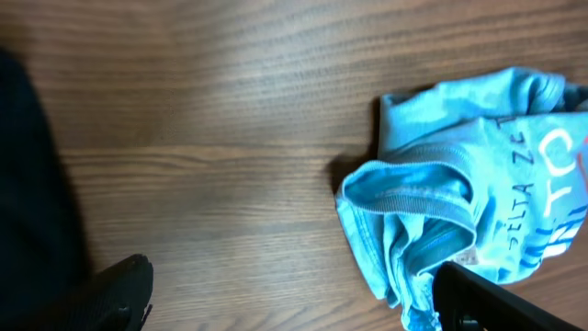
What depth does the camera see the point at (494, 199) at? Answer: 0.236 meters
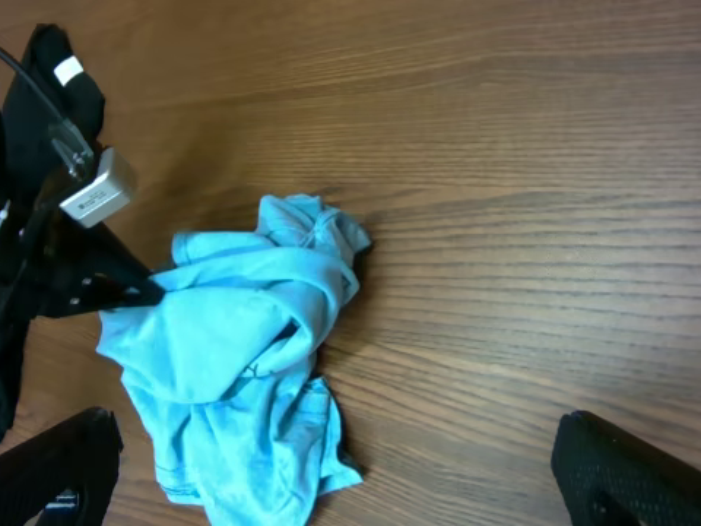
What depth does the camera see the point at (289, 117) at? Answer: 0.435 meters
